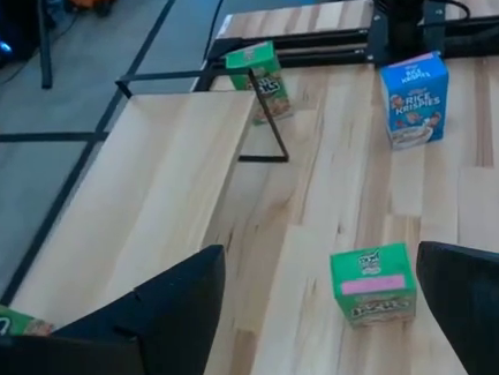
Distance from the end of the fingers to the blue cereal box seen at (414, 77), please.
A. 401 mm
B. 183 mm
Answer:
A
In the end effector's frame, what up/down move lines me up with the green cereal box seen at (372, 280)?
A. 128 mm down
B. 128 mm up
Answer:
A
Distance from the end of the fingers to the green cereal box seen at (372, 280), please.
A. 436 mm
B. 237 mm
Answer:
B
